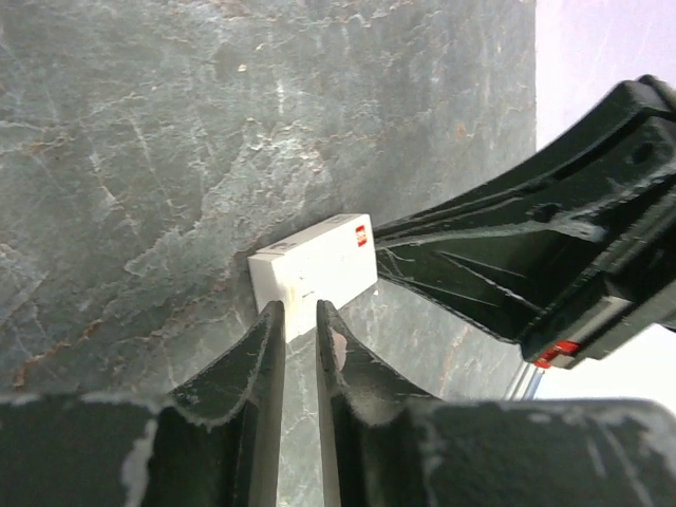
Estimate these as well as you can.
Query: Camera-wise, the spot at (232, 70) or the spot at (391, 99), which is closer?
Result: The nearer one is the spot at (232, 70).
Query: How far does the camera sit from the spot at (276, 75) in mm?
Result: I'd say 165mm.
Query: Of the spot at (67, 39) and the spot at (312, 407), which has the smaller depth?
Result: The spot at (67, 39) is nearer the lens.
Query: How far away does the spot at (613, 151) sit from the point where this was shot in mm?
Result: It's 158mm away.
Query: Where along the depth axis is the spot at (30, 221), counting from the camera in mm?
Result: 98mm.
